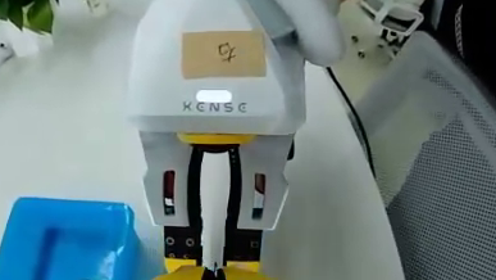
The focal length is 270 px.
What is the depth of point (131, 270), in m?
0.192
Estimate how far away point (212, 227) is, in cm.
24.2
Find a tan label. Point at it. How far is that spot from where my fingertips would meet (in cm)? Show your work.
Where the fingertips would meet: pixel (217, 270), depth ≈ 11.6 cm
Tan label: pixel (222, 53), depth ≈ 7.7 cm
Ahead = object depth - fingertip depth = 7.7 - 11.6 = -3.9 cm
Right of the fingertips ≈ 0.0 cm
Down from the fingertips ≈ -8.5 cm
Straight-line distance = √(ahead² + right² + down²) = √((-3.9)² + 0.0² + (-8.5)²) = 9.4 cm
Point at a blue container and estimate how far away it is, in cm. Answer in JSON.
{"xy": [59, 243], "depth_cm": 22.4}
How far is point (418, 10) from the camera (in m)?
1.362
